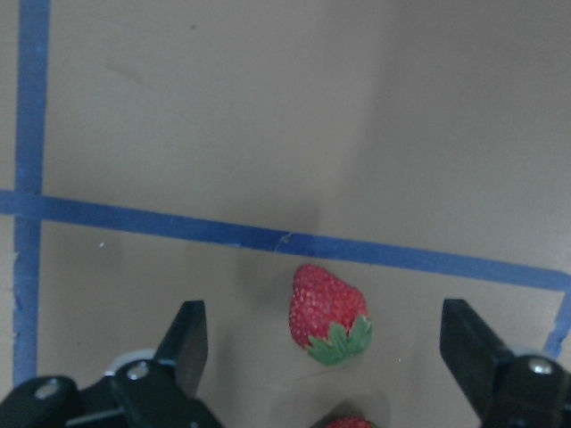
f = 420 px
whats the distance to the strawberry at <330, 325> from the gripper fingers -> 5 mm
